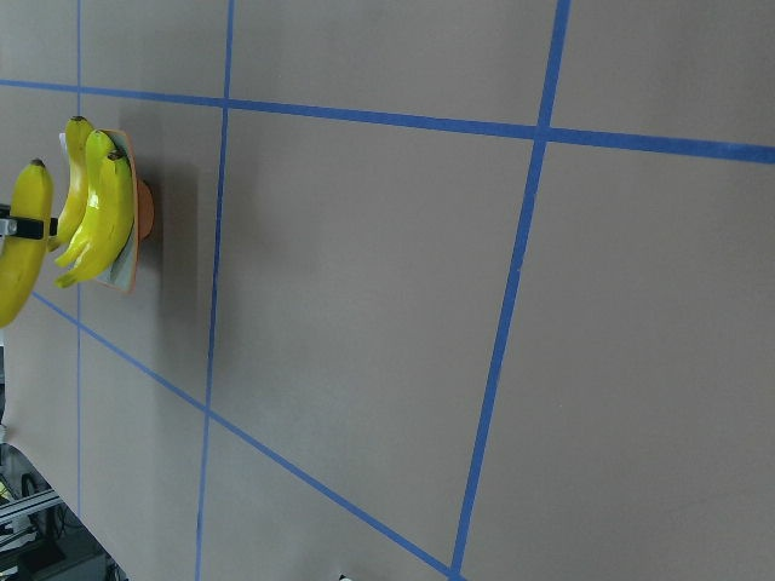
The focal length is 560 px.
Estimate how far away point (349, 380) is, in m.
0.578
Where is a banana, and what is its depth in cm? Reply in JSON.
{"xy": [79, 127], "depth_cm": 71.9}
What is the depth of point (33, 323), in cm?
114.4
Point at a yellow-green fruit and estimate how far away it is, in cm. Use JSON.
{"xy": [109, 220], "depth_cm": 73.2}
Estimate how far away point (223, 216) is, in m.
0.687
